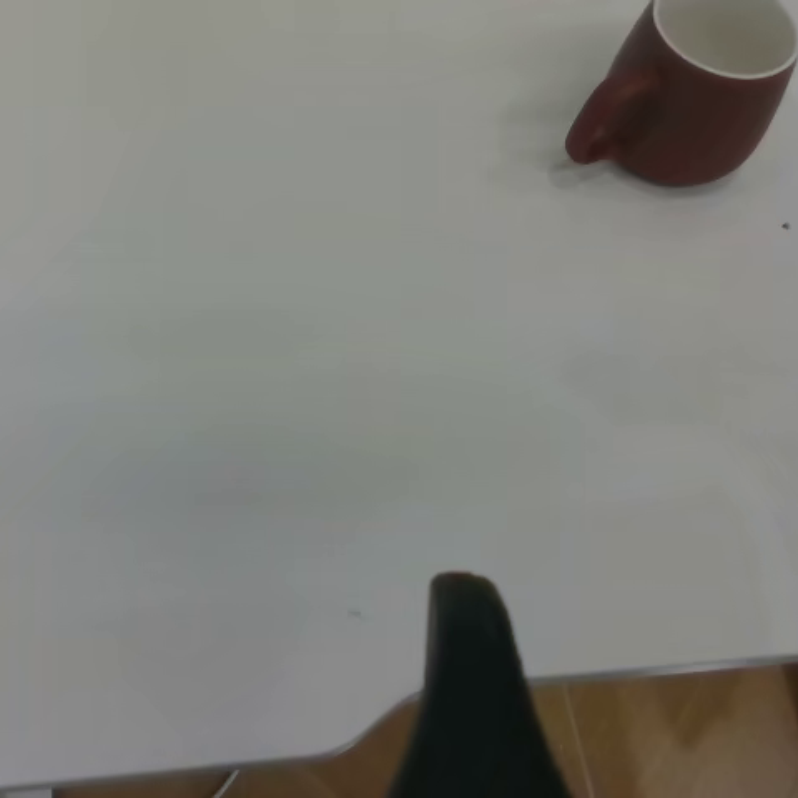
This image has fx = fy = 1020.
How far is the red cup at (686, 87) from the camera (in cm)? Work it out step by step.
Actual span ~ 8.9 cm
Edge pixels: (621, 48), (762, 134)
Apparent span = sqrt((762 - 621)**2 + (134 - 48)**2) = 165 px
Depth = focal length * actual span / apparent span = 1020 * 8.9 / 165 = 55.0 cm
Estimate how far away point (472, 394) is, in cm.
53.7
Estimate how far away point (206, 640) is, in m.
0.475
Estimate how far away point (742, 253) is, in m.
0.585
